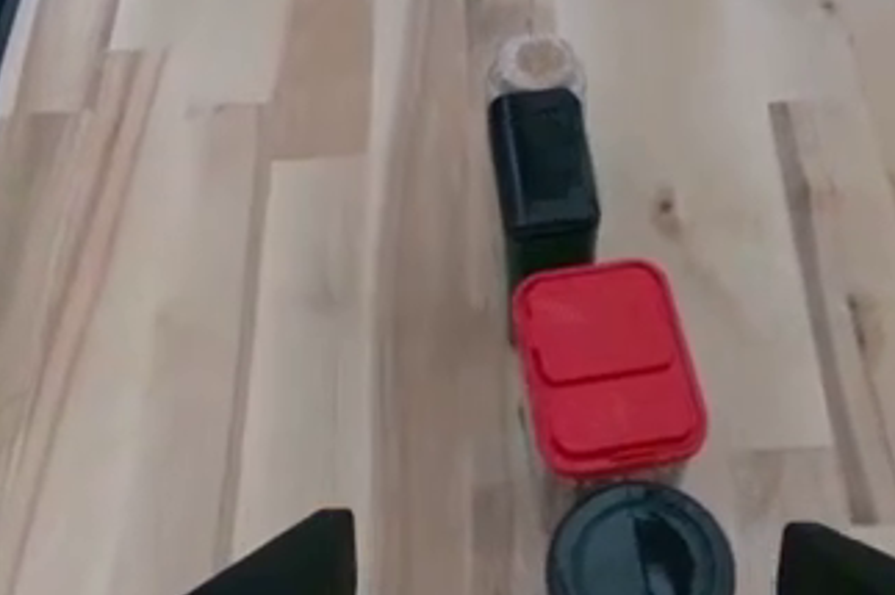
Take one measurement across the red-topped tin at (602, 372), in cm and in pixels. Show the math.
Real span ≈ 4.7 cm
Opposite edges: (527, 386), (688, 356)
Span in the image = sqrt((688 - 527)^2 + (386 - 356)^2) = 164 px
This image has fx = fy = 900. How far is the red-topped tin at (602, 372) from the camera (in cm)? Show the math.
Distance from the camera = focal length * real span / span in the image = 900 * 4.7 / 164 = 25.8 cm
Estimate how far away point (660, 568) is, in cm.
20.9
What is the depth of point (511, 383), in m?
0.348
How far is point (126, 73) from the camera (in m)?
0.430
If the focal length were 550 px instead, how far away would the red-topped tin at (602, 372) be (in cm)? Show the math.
Distance from the camera = focal length * real span / span in the image = 550 * 4.7 / 164 = 15.8 cm
